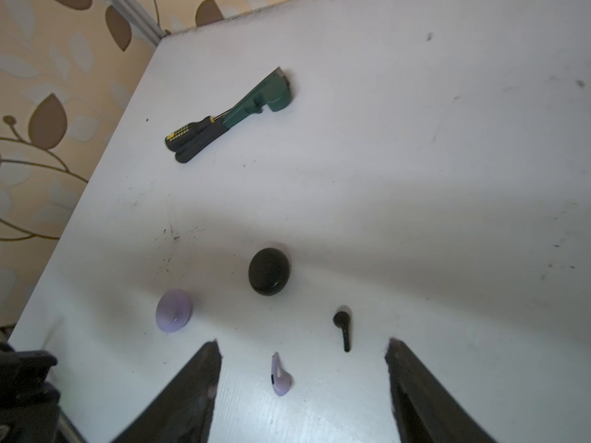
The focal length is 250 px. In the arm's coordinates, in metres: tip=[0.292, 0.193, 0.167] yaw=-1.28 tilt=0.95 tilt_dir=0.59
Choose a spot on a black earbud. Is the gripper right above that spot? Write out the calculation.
Black earbud: pixel (343, 323)
Where the gripper would land: (368, 342)
Error right in the picture ≈ -0.019 m
Error up in the picture ≈ 0.015 m
Picture right, in the arm's axes = (cos(yaw), sin(yaw)) = (cos(-1.28), sin(-1.28)) = (0.287, -0.958)
Picture up, in the arm's axes = (-sin(yaw), cos(yaw)) = (0.958, 0.287)
Move = error right * picture right + error up * picture up = -0.019 * (0.287, -0.958) + 0.015 * (0.958, 0.287) = (0.009, 0.023) m
Target = tip + move = (0.292, 0.193) + (0.009, 0.023) = (0.301, 0.216) m
Distance to move = sqrt(0.009^2 + 0.023^2) = 0.025 m
Lined up (within 0.02 m)? 0.025 >= 0.02, so no
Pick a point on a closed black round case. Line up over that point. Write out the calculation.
Closed black round case: pixel (269, 270)
Where the gripper would land: (368, 342)
Error right in the picture ≈ -0.095 m
Error up in the picture ≈ 0.067 m
Picture right, in the arm's axes = (cos(yaw), sin(yaw)) = (cos(-1.28), sin(-1.28)) = (0.287, -0.958)
Picture up, in the arm's axes = (-sin(yaw), cos(yaw)) = (0.958, 0.287)
Move = error right * picture right + error up * picture up = -0.095 * (0.287, -0.958) + 0.067 * (0.958, 0.287) = (0.037, 0.110) m
Target = tip + move = (0.292, 0.193) + (0.037, 0.110) = (0.329, 0.303) m
Distance to move = sqrt(0.037^2 + 0.110^2) = 0.116 m
Already lined up (within 0.02 m)? 0.116 >= 0.02, so no
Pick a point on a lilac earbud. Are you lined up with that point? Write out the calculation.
Lilac earbud: pixel (280, 377)
Where the gripper would land: (368, 342)
Error right in the picture ≈ -0.087 m
Error up in the picture ≈ -0.028 m
Picture right, in the arm's axes = (cos(yaw), sin(yaw)) = (cos(-1.28), sin(-1.28)) = (0.287, -0.958)
Picture up, in the arm's axes = (-sin(yaw), cos(yaw)) = (0.958, 0.287)
Move = error right * picture right + error up * picture up = -0.087 * (0.287, -0.958) + (-0.028) * (0.958, 0.287) = (-0.052, 0.075) m
Target = tip + move = (0.292, 0.193) + (-0.052, 0.075) = (0.240, 0.268) m
Distance to move = sqrt((-0.052)^2 + 0.075^2) = 0.091 m
Lined up (within 0.02 m)? 0.091 >= 0.02, so no
